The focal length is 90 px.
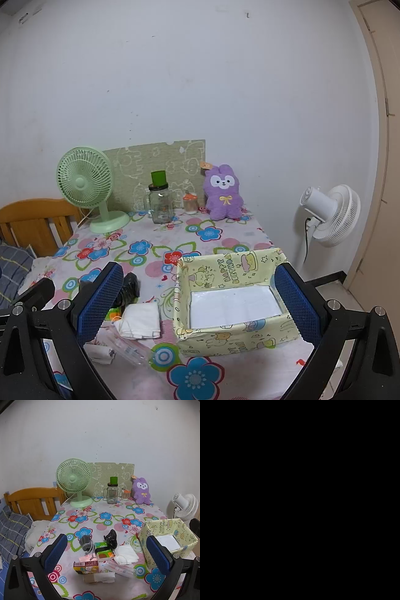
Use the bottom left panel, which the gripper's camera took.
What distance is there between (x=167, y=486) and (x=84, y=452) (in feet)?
2.633

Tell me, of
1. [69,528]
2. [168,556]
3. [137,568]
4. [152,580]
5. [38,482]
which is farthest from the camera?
[38,482]

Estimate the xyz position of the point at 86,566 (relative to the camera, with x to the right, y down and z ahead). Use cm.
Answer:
(-4.0, 18.0, 21.2)

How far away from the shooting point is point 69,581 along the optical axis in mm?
197

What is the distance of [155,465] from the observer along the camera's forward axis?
676 mm

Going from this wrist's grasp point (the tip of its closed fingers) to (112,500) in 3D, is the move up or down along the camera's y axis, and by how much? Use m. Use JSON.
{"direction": "up", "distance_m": 0.045}

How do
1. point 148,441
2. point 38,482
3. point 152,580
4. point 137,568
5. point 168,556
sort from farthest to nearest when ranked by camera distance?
point 38,482, point 148,441, point 137,568, point 152,580, point 168,556

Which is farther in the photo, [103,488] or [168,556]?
[103,488]

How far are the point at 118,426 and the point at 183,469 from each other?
0.752 meters

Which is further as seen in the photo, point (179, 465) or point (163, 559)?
point (179, 465)

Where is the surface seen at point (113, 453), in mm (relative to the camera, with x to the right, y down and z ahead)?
(98, -359, 659)

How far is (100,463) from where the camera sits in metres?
0.694

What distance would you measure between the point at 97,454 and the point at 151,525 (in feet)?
1.988

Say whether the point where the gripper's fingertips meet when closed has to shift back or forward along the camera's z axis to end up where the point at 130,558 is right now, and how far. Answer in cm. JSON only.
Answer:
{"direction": "forward", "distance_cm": 11.1}

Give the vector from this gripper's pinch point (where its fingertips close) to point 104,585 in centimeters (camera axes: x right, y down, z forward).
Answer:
(-0.1, 19.9, 6.2)

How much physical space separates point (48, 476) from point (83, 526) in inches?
22.52

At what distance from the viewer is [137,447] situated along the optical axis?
626 millimetres

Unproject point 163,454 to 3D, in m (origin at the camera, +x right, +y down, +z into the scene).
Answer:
(0.544, -0.415, 0.626)

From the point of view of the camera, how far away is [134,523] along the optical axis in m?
0.457

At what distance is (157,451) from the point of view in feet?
2.037

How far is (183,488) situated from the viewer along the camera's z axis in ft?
2.386

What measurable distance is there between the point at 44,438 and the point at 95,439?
45.1cm

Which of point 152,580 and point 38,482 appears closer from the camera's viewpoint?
point 152,580

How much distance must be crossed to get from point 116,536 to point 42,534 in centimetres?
35.2

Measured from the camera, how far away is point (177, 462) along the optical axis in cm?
63.3

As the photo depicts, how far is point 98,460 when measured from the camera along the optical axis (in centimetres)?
68.4

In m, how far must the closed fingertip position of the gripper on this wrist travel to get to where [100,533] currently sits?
0.294
